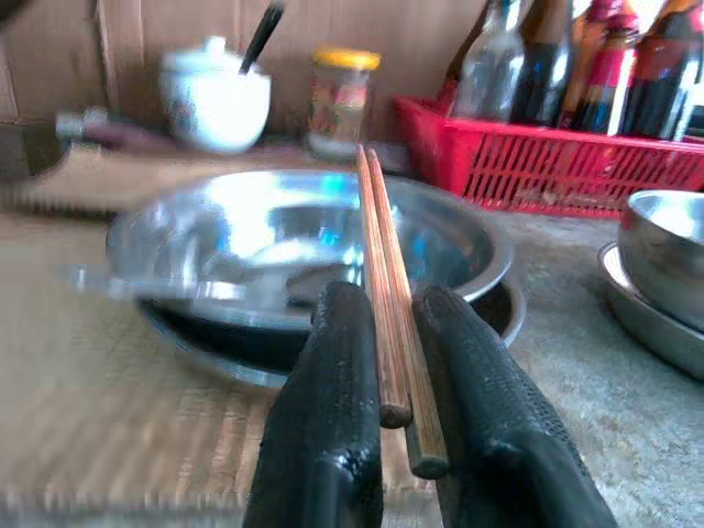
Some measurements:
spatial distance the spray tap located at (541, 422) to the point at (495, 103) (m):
No spray tap visible.
the chopsticks vs the point at (299, 17) nearer:
chopsticks
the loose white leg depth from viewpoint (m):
Not in view.
